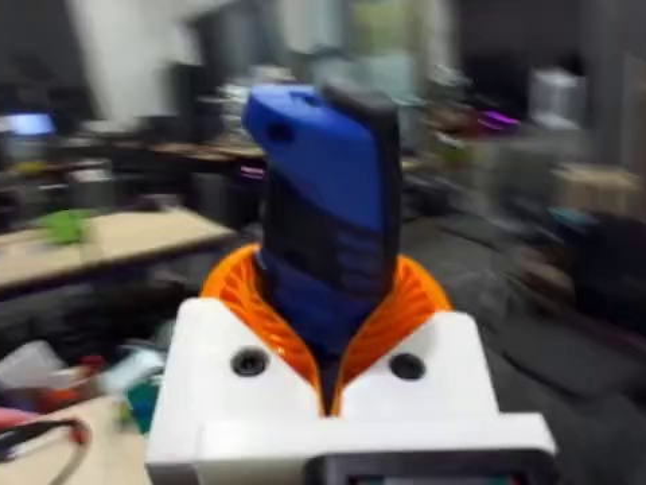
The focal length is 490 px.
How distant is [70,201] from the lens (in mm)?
2935

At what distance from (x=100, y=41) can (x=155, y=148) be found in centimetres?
119.5

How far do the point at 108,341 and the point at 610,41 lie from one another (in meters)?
3.294

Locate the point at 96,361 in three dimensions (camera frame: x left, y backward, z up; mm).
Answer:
(538, -1159, -283)

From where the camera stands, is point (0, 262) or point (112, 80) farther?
point (112, 80)

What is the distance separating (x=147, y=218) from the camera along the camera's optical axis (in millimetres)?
2872

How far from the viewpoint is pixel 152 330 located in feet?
7.854

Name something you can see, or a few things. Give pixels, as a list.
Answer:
- screwdriver (326, 216)

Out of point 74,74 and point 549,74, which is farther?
point 74,74

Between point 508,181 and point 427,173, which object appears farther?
point 427,173

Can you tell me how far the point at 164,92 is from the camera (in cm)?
542.9

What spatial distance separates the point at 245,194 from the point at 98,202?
113.65 inches

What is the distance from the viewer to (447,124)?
420.9cm

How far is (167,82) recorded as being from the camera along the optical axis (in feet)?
17.319

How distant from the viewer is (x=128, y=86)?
17.106 feet

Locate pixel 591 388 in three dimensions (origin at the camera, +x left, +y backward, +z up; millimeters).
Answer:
(-1049, -1956, -572)

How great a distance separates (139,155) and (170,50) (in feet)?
3.964

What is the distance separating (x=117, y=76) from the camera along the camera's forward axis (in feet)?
16.836
